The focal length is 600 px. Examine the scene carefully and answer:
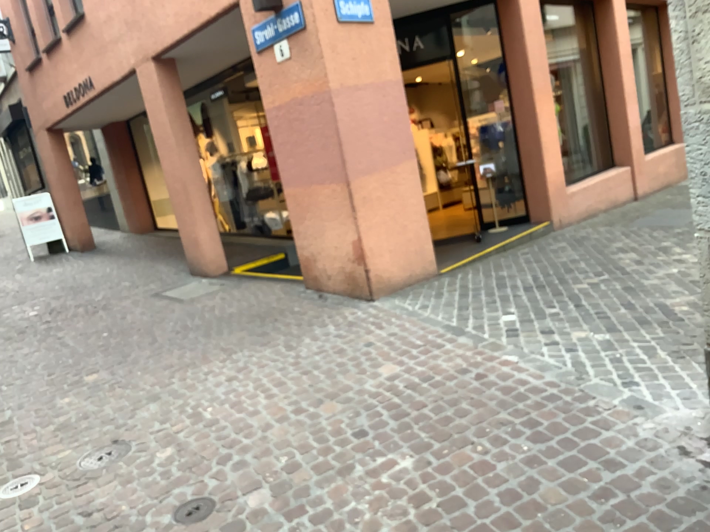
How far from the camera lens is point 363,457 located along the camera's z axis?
275 cm

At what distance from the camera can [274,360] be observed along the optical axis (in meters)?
4.17

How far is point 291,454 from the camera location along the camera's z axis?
290 centimetres

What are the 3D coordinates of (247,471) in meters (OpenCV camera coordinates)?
(-0.49, 0.98, 2.84)

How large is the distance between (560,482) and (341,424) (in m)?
1.18

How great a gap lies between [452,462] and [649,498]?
2.51 ft

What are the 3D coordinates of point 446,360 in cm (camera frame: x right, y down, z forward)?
(60, 57, 363)

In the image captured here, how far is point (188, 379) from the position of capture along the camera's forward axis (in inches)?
162

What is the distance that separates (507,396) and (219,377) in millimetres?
1985

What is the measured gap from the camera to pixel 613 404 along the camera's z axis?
2.75 meters

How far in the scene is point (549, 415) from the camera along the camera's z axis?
9.07 feet

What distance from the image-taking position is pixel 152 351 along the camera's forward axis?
4.85 metres

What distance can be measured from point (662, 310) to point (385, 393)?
2015 mm

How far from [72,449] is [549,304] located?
3294mm

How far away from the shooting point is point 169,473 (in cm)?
295

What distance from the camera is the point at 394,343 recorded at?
4078 millimetres

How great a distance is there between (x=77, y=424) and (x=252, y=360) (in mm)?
1179

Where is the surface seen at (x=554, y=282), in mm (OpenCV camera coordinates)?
(1714, 136, 4957)
